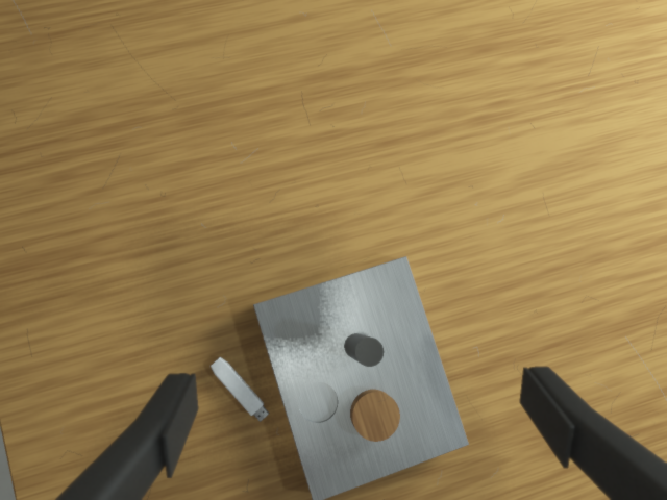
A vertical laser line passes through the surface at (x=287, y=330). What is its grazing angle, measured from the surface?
About 90 deg.
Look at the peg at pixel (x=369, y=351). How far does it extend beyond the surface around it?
About 2 inches.
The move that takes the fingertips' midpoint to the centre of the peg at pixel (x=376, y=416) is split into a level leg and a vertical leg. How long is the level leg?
About 2 inches.
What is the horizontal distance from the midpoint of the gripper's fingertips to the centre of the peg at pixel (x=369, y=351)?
About 1 inch.
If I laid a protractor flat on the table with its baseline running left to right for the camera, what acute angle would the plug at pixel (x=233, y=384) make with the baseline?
About 48 deg.
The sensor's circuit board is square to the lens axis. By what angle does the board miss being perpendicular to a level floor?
About 81 deg.
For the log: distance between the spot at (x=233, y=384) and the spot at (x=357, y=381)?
About 3 inches.
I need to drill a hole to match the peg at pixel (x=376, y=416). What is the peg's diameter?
About 1 inch.
